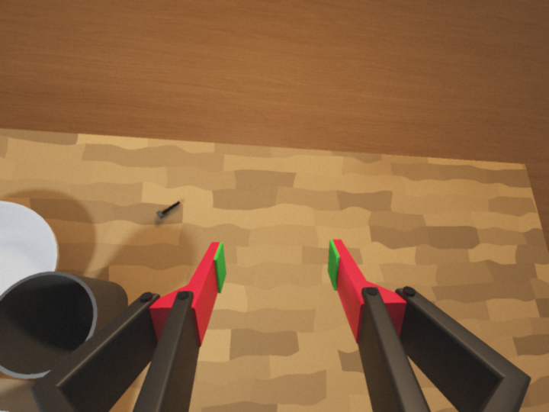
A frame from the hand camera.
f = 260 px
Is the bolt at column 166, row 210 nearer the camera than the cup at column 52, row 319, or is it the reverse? cup
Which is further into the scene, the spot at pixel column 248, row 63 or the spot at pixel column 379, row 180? spot at pixel column 248, row 63
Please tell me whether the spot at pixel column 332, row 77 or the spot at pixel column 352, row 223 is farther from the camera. spot at pixel column 332, row 77
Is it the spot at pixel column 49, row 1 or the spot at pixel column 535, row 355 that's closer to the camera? spot at pixel column 535, row 355
